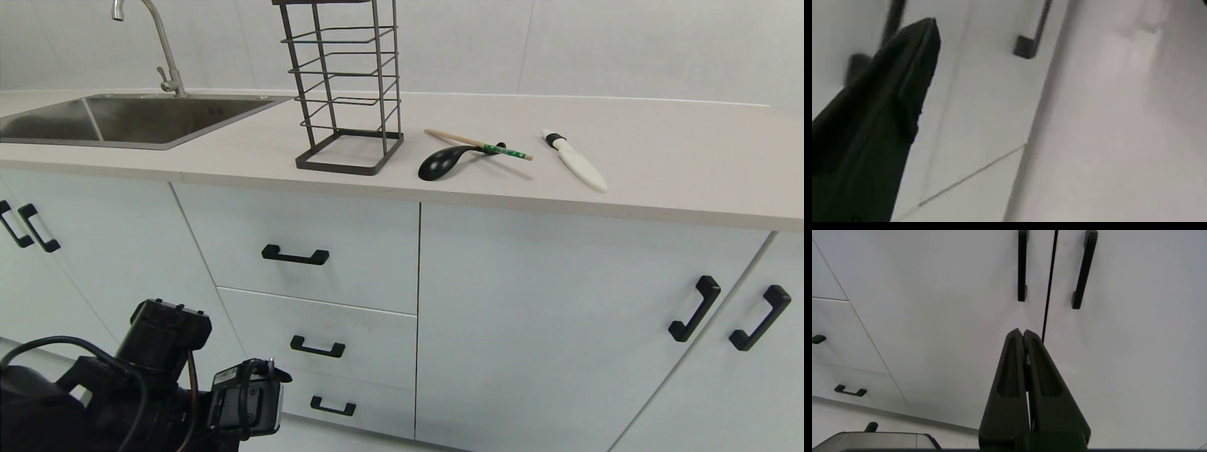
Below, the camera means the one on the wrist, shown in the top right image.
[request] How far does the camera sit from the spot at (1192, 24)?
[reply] 59.4 cm
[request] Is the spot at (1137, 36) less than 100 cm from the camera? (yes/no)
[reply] Yes
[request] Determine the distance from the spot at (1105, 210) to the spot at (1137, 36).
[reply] 25.9 cm
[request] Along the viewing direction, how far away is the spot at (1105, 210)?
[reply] 69.8 cm
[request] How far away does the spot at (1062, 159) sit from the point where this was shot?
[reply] 70.9 cm
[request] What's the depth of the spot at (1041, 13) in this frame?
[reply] 45.1 cm
